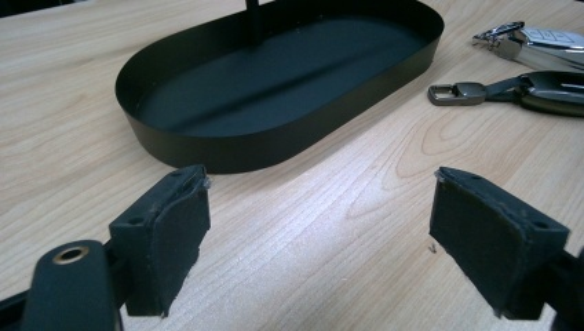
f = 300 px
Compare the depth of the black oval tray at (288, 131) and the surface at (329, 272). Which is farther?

the black oval tray at (288, 131)

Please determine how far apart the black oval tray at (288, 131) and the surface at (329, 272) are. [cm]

8.2cm

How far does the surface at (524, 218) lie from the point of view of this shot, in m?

0.064m

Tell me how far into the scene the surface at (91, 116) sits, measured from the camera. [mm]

225mm

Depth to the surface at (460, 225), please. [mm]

82mm

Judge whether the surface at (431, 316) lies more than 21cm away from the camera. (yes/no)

no

